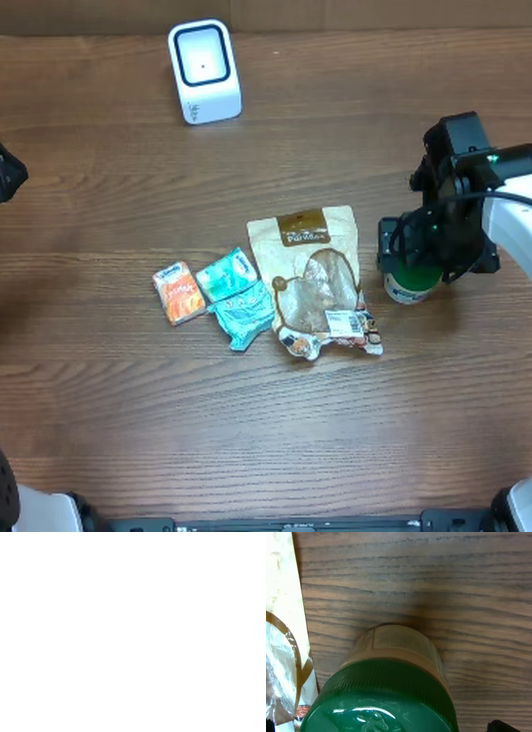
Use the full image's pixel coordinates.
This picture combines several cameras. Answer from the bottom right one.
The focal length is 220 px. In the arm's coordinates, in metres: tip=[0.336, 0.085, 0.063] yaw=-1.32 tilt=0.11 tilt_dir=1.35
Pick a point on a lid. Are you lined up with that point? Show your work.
Lid: at (380, 726)
Going straight down, the gripper lands at: (383, 730)
Gap right in the image: about 0.000 m
Gap up in the image: about 0.013 m
Image right, in the arm's axes = (cos(yaw), sin(yaw)) = (cos(-1.32), sin(-1.32)) = (0.248, -0.969)
Image up, in the arm's axes = (-sin(yaw), cos(yaw)) = (0.969, 0.248)
Move = gap right * image right + gap up * image up = 0.000 * (0.248, -0.969) + 0.013 * (0.969, 0.248) = (0.013, 0.003) m
Target = tip + move = (0.336, 0.085) + (0.013, 0.003) = (0.349, 0.088) m
Length of the move = sqrt(0.013^2 + 0.003^2) = 0.013 m
Lined up (within 0.02 m)? 0.013 < 0.02, so yes
